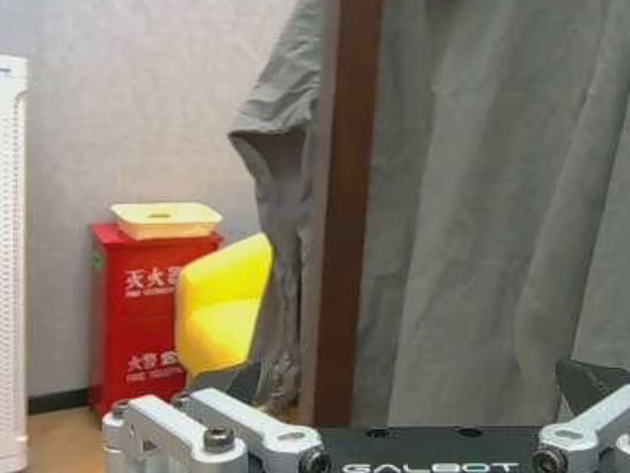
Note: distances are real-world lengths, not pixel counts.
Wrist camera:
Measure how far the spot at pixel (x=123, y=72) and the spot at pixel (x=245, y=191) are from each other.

Around 0.55 metres.

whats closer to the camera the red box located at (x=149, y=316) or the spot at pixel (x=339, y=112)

The spot at pixel (x=339, y=112) is in front.

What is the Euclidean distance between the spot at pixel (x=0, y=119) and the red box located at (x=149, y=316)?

approx 0.71 metres

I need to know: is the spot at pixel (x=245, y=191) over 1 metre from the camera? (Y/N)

Y

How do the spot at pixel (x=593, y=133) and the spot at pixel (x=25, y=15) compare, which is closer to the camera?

The spot at pixel (x=593, y=133) is closer to the camera.

